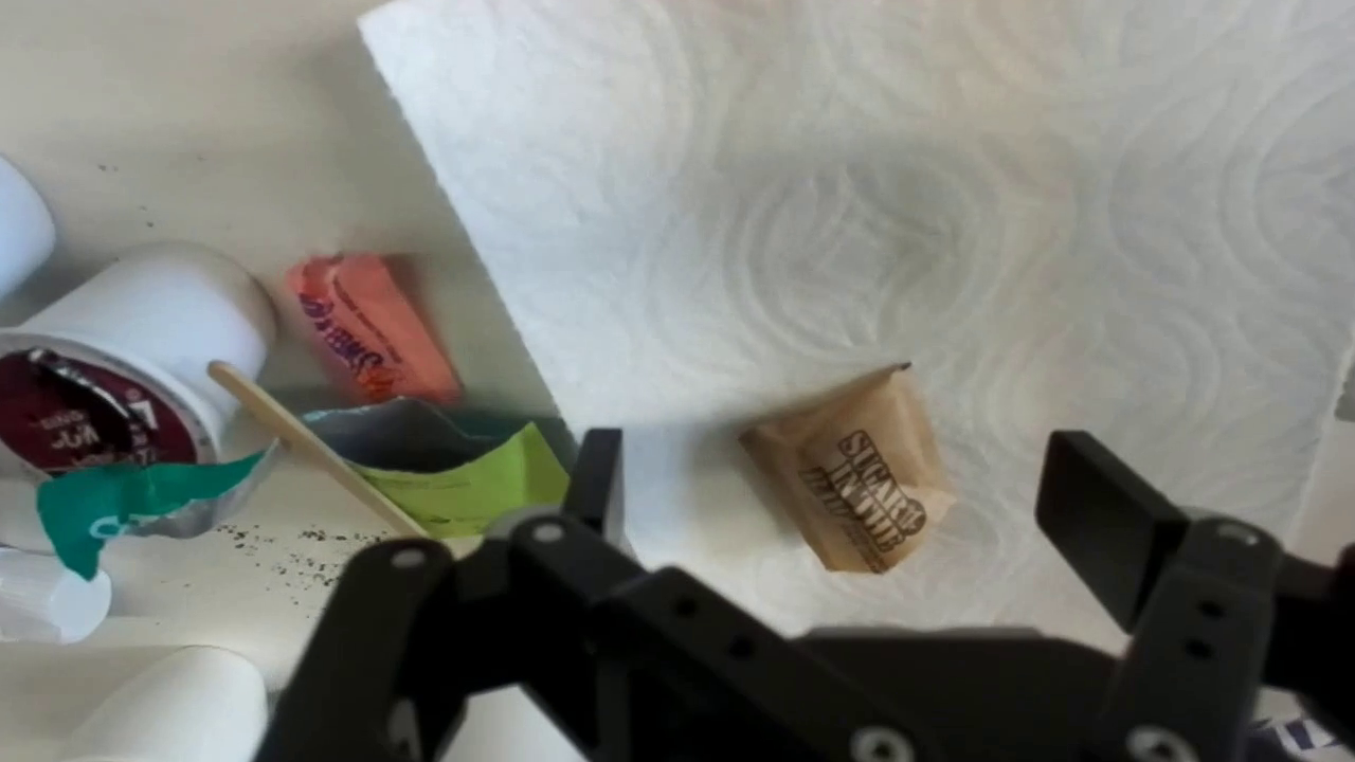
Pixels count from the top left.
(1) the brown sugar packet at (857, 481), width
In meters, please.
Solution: 0.043
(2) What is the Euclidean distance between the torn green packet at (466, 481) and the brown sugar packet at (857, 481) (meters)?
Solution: 0.098
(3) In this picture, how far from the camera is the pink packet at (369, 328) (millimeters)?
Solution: 185
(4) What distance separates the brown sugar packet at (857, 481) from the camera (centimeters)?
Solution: 19.9
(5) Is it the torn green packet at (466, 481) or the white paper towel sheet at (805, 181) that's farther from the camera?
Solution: torn green packet
